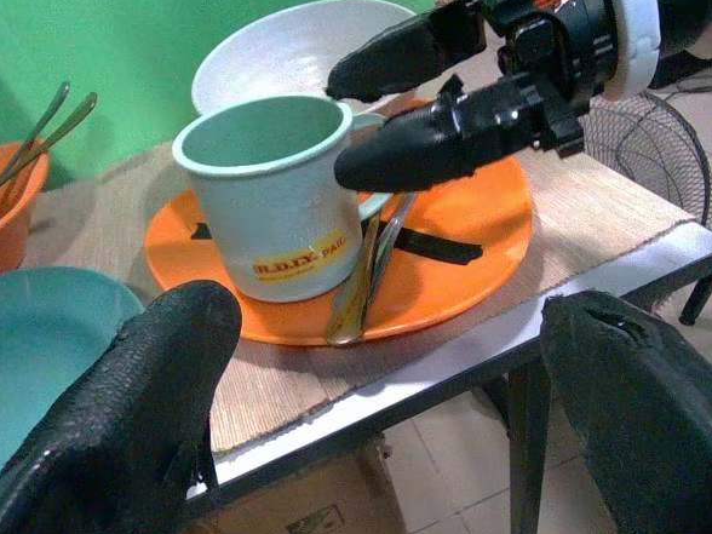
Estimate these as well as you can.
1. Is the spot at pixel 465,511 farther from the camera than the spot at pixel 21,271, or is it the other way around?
The spot at pixel 465,511.
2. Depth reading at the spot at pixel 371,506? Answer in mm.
492 mm.
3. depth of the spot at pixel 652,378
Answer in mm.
68 mm.
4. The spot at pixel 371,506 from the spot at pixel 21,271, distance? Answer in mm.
378 mm.
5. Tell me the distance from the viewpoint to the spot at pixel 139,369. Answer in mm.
66 mm.
